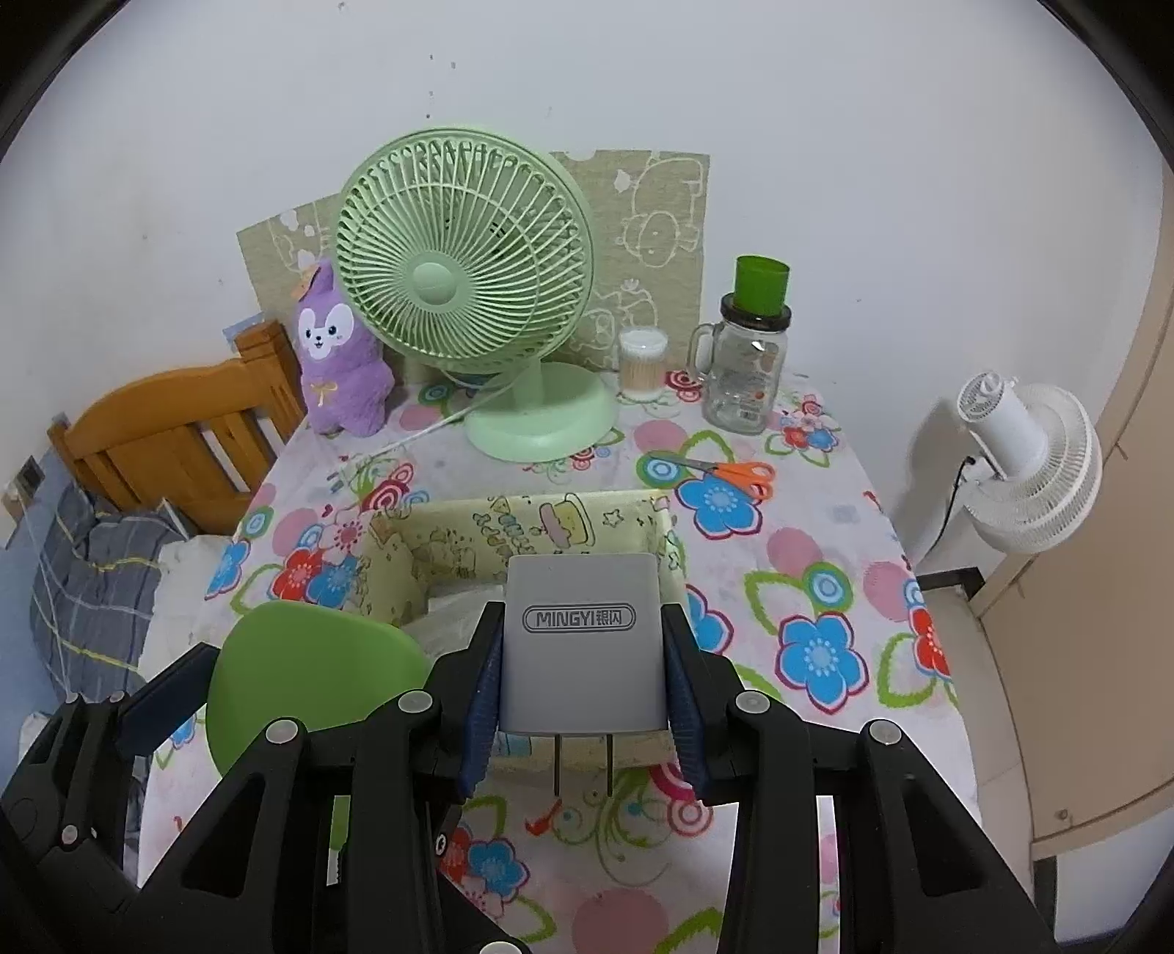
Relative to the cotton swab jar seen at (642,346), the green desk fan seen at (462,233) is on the left in the image.
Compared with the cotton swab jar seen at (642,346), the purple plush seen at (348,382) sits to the left in the photo.
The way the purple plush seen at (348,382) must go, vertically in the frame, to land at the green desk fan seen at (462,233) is up.
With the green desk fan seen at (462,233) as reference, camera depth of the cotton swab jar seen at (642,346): farther.
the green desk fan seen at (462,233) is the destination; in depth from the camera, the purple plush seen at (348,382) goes closer
